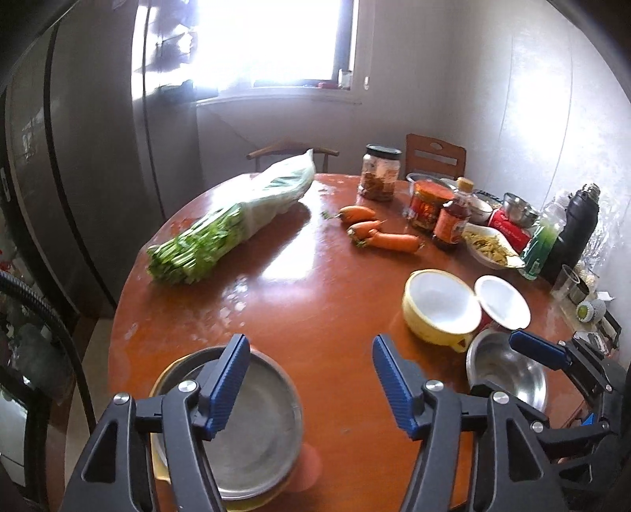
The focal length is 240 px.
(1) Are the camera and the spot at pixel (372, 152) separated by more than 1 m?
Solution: No
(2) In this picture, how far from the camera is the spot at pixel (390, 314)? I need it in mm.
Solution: The camera is 318 mm from the spot at pixel (390, 314).
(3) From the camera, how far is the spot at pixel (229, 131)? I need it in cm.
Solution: Depth: 110.8 cm.
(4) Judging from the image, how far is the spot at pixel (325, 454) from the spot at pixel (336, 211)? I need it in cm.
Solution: roughly 47.2 cm
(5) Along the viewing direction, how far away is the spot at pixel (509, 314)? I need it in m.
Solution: Estimated at 0.291 m.
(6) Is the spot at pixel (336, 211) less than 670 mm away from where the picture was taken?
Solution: Yes
